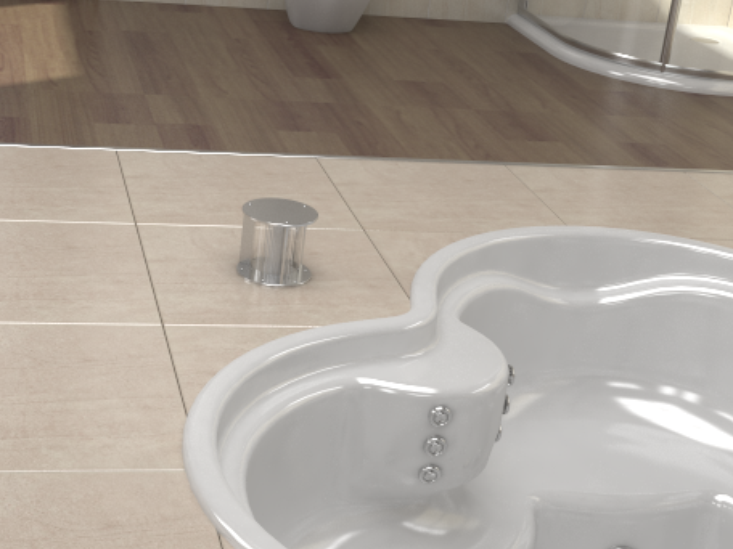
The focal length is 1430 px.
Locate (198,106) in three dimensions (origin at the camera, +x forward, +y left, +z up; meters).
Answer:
(3.85, 0.46, 0.46)

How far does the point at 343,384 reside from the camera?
8.32ft

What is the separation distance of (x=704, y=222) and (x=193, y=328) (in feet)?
4.78

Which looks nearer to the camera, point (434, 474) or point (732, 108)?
point (434, 474)

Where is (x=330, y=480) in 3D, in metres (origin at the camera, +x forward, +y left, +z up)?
(2.60, 0.07, -0.37)

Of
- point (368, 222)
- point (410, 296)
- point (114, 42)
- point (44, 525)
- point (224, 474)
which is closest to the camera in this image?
point (44, 525)

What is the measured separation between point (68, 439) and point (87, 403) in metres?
0.12

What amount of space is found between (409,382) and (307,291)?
320 mm

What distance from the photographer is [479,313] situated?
120 inches

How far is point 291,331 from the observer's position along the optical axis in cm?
258

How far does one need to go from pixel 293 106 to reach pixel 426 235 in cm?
97

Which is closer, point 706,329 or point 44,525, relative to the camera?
point 44,525

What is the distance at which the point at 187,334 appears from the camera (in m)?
2.51

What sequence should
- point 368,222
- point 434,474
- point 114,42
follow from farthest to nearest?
1. point 114,42
2. point 368,222
3. point 434,474

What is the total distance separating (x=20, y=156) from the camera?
3.29 meters

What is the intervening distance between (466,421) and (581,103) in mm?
2004

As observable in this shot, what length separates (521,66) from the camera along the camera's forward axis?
4739 millimetres

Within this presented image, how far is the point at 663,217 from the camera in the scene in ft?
11.3

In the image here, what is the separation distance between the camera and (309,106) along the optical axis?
3.98 meters

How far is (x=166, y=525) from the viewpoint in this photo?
1.95 meters

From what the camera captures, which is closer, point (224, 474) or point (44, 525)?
point (44, 525)

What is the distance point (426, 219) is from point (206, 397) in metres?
1.09

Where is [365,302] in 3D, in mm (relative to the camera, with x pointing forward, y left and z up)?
(2747, 3, -53)
